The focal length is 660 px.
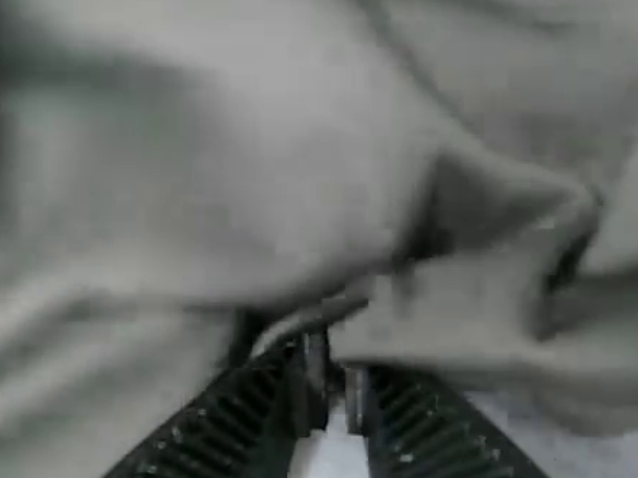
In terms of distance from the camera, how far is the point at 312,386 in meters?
0.135

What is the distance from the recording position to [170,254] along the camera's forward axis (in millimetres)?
143

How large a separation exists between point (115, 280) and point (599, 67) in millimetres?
112

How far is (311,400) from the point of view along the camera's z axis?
0.444ft

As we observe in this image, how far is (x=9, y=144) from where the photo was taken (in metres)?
0.148

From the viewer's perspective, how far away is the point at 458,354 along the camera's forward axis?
0.132 metres

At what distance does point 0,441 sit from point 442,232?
10.5 centimetres

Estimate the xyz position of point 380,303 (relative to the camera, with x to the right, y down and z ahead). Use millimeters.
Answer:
(13, 14, 138)

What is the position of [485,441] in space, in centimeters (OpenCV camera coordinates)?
(2.8, 3.4, 10.8)

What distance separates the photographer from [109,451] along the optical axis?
144mm

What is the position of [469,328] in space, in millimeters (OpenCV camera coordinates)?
(31, 18, 134)

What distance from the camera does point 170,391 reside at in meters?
0.143

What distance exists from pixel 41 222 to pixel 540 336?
10.9cm

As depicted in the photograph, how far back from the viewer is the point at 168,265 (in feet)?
0.468

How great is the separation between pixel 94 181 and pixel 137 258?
0.019 m

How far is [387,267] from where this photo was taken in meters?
0.140

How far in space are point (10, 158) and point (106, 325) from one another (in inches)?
1.65

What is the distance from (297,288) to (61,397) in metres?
0.056
